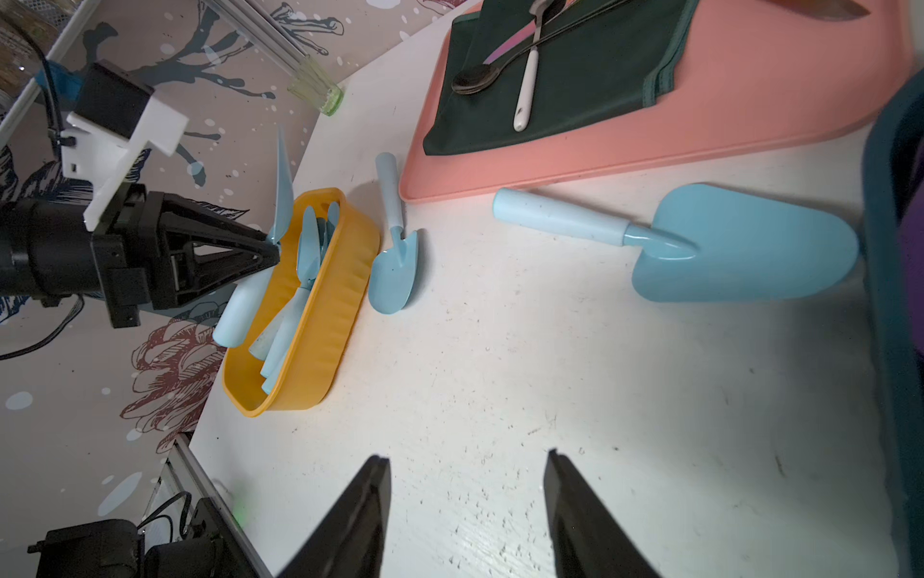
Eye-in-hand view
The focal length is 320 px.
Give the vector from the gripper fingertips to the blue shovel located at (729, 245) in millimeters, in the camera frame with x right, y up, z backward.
(149, 71, -86)

